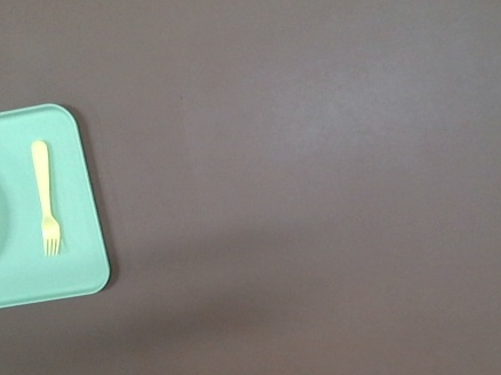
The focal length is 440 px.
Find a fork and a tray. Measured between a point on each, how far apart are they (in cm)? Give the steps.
Fork: pixel (52, 229), depth ≈ 61.9 cm
Tray: pixel (10, 274), depth ≈ 63.4 cm
Gap across the image ≈ 9.4 cm
Depth gap = 63.4 − 61.9 = 1.5 cm
Straight-line distance = √(gap across the image² + depth gap²) = √(9.4² + 1.5²) = 9.5 cm
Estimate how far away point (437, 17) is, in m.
0.559
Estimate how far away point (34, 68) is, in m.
0.587
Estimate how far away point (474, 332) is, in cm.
63.0
